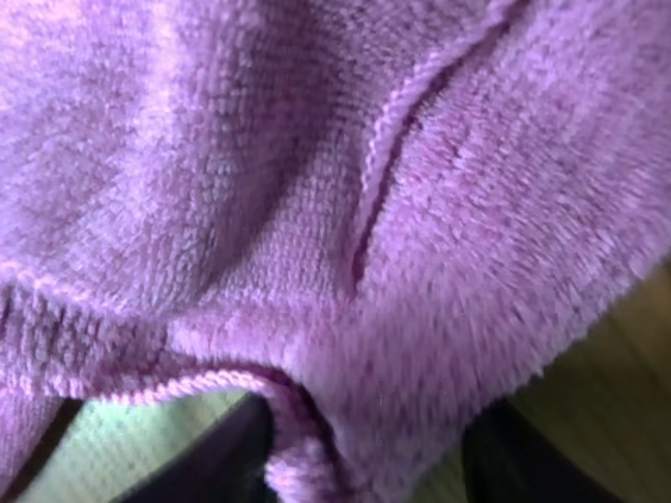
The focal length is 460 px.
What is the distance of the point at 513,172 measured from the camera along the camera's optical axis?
81 mm

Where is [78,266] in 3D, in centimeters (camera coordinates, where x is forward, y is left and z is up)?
(9.1, 4.9, -0.3)

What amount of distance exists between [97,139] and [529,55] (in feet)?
0.27

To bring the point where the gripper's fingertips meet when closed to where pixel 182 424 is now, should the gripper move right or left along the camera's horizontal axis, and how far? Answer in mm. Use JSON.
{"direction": "left", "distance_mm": 43}

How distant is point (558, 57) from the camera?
78mm

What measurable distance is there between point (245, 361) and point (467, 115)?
0.212 feet

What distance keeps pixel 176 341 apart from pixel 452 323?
56 mm

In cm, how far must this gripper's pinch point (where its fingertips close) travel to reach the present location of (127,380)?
5.1

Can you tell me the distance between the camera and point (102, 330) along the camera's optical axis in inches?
3.76

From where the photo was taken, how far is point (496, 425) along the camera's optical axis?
69 millimetres

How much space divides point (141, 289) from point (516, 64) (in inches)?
3.25

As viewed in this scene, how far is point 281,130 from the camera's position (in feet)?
0.28

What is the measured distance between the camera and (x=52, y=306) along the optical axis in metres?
0.09

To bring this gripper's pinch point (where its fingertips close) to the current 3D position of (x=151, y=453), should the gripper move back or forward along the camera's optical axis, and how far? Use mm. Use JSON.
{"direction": "forward", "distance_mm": 18}

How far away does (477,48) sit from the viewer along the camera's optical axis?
82 millimetres

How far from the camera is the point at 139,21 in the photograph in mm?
86

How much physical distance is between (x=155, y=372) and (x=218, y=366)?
1.4cm

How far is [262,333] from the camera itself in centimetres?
9.3

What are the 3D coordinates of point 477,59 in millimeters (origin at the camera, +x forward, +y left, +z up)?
(82, -27, 36)

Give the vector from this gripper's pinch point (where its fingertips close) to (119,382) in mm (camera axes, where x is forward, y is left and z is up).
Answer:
(3, 52, 7)

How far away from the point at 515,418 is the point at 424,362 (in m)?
0.02

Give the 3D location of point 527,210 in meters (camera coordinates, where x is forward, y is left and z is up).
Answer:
(0.081, -0.036, 0.008)
